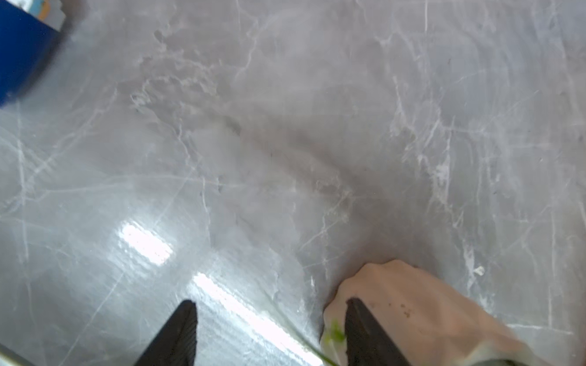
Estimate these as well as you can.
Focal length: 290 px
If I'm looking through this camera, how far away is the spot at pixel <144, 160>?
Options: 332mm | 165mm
165mm

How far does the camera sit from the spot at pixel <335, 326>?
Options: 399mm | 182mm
182mm

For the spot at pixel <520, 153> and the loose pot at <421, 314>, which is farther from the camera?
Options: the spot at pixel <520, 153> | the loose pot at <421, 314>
the spot at pixel <520, 153>

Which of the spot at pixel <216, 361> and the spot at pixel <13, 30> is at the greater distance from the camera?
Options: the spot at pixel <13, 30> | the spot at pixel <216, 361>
the spot at pixel <216, 361>

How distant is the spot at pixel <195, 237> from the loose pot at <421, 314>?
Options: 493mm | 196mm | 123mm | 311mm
123mm

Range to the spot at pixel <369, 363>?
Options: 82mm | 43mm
82mm

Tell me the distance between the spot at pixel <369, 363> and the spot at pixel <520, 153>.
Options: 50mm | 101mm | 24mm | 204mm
204mm

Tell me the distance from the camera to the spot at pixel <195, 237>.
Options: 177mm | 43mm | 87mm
177mm

